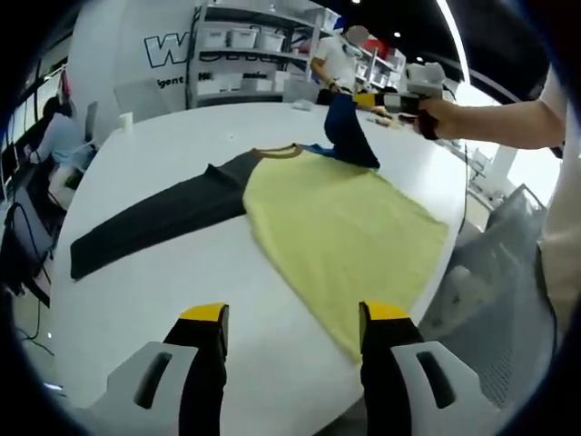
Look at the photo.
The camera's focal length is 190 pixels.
Q: Let me know the depth of the white round table at (163, 300). No need to be exact.
A: Around 157 millimetres.
Q: In this picture, how far from the camera is pixel (231, 102)? No need to be exact.
A: Around 2177 millimetres.
Q: What depth would a depth sensor at the camera report for pixel (285, 148)? No need to be exact.
A: Around 476 millimetres.
Q: What is the depth value of pixel (205, 126)? No need to be exact.
A: Around 570 millimetres.
Q: hey which is further back, pixel (295, 119) or pixel (261, 360)
A: Pixel (295, 119).
Q: Of the two, pixel (211, 156) and pixel (414, 169), which is closest to the camera?
A: Pixel (211, 156).
Q: Judging from the image, how far is pixel (285, 148) from the white round table at (163, 300)? No need to be exact.
A: Around 431 millimetres.
